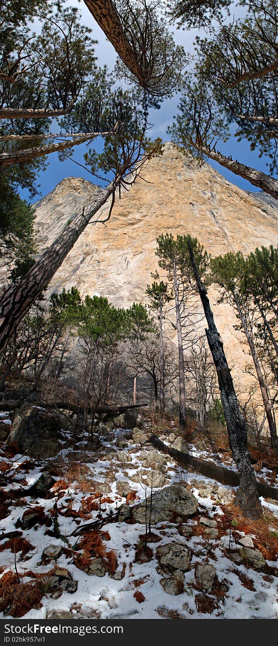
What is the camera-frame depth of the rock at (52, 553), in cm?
274.4
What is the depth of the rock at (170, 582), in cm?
256.2
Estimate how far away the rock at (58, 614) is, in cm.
212.5
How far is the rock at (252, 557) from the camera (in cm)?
308.6
